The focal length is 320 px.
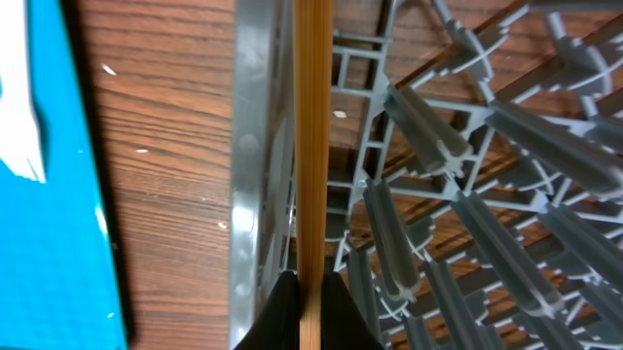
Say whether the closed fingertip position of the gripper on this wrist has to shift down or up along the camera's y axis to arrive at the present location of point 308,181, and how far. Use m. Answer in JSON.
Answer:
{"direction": "up", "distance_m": 0.033}

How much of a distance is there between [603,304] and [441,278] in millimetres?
113

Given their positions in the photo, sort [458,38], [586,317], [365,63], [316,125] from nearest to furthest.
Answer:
[316,125]
[458,38]
[365,63]
[586,317]

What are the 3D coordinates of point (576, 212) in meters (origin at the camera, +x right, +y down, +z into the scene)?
(0.159, 0.023, 0.185)

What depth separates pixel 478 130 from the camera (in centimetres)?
16.7

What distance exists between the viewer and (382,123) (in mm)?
168

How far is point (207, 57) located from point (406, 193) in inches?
5.27

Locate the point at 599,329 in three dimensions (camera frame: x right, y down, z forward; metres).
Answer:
(0.205, 0.110, 0.221)

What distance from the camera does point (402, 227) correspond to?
14.0cm

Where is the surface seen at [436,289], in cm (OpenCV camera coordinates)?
(8.0, 7.2, 19.6)

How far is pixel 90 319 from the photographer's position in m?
0.265

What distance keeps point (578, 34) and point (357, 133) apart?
0.118 m

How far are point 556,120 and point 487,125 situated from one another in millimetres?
36

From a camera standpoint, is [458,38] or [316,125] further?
[458,38]

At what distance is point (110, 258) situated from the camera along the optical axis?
8.60 inches

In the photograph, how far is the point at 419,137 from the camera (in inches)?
4.50

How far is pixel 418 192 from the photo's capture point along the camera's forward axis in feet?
0.597

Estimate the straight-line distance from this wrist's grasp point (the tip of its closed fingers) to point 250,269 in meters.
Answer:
0.019

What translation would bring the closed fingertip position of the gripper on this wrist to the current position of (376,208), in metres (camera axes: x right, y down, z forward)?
(0.034, -0.017, 0.063)

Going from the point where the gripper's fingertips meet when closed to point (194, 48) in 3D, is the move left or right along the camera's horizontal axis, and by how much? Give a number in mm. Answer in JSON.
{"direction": "left", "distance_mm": 61}

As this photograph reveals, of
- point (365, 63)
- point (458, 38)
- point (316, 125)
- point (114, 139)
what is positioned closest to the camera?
point (316, 125)

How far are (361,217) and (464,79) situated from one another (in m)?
0.098

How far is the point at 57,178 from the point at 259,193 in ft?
0.623

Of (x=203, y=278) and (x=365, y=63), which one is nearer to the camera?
(x=365, y=63)

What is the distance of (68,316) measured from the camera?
0.265m

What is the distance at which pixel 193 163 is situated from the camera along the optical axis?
19.8 cm

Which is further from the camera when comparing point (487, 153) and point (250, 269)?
point (487, 153)
